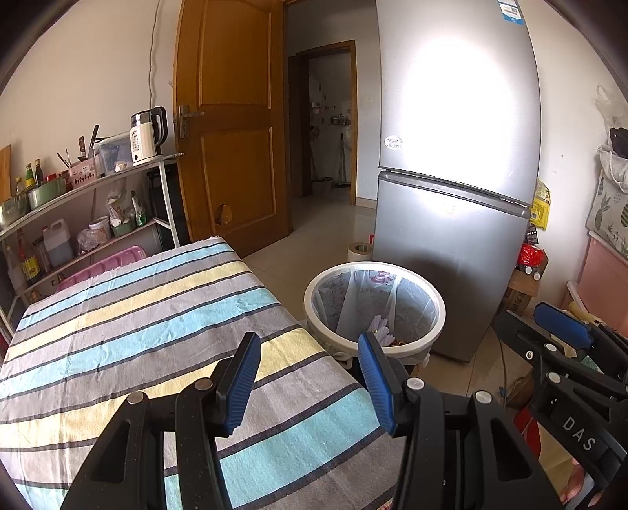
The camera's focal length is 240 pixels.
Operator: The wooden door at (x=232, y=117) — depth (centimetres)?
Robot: Its depth is about 108.4 cm.
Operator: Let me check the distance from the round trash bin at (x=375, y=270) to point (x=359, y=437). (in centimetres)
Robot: Looks like 36.8 cm.
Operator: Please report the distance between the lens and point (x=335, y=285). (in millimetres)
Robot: About 480 mm.
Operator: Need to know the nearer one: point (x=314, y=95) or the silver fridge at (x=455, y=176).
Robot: Should be the silver fridge at (x=455, y=176).
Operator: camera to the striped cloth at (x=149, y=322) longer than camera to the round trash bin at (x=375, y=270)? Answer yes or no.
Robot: no
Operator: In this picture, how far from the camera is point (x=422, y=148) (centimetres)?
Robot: Close to 55.3 cm.
